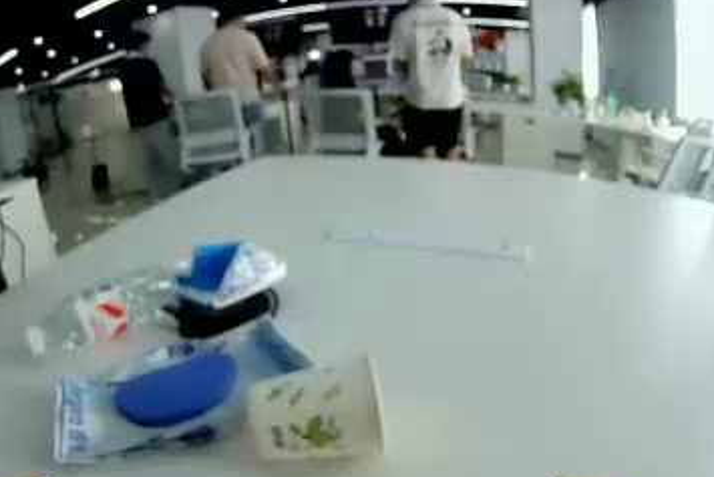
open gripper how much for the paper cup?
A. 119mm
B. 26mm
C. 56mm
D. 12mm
C. 56mm
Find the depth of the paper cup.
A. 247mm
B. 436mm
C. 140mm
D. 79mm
A. 247mm
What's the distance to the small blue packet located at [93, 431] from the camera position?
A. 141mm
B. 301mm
B. 301mm
